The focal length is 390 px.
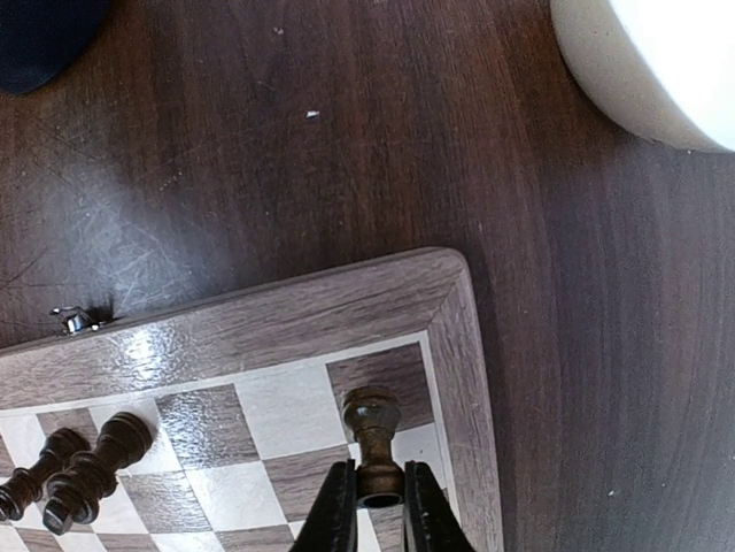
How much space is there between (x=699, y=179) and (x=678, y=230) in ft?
0.126

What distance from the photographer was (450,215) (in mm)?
146

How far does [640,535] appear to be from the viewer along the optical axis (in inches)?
7.28

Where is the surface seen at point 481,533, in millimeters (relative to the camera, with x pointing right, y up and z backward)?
(45, -108, -133)

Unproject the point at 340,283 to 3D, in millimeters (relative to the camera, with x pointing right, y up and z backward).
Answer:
(-10, -3, -118)

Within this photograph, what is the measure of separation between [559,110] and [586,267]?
0.070 m

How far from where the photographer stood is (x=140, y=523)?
0.115 metres

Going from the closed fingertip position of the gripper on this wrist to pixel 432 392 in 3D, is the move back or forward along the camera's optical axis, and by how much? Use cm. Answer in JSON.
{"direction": "forward", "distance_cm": 3.3}

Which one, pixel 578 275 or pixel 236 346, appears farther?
pixel 578 275

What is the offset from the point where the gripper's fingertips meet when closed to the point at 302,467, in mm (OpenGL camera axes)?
(-26, -12, -29)

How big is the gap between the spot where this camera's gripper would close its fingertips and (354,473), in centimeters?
1.0

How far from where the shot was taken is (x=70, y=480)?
70 millimetres

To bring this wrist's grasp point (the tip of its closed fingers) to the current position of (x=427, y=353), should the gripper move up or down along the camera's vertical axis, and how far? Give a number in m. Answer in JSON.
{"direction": "up", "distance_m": 0.029}

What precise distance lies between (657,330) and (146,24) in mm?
283

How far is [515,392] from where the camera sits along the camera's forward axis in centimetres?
15.7

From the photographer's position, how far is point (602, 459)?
16.9 centimetres

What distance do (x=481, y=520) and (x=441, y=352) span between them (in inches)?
3.09

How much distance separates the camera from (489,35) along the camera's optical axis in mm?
141

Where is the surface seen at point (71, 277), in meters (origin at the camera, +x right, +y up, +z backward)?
(-0.125, -0.002, -0.128)

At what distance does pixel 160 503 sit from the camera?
11.6 centimetres

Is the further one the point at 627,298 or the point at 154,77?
the point at 627,298

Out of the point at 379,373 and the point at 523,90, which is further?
the point at 523,90

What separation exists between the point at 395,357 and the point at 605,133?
0.140m

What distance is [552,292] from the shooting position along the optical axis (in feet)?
0.508

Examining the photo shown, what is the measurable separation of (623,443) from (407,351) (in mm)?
152
